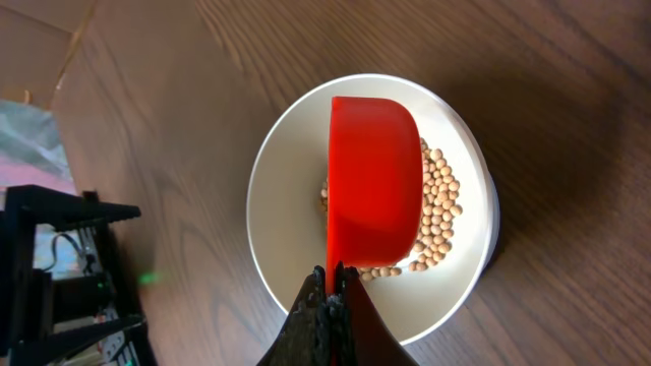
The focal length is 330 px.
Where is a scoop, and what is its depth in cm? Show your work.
Location: (373, 153)
Edge pixels: (328, 194), (421, 197)
Apparent span = √((421 - 328)² + (197 - 194)²) = 93 px
Physical span ≈ 2.8 cm
Depth = focal length × physical span / apparent span = 330 × 2.8 / 93 = 9.9 cm
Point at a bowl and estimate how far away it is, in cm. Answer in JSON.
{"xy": [417, 298], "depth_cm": 21.5}
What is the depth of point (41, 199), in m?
0.253
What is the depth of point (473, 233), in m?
0.205
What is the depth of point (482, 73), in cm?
26.4
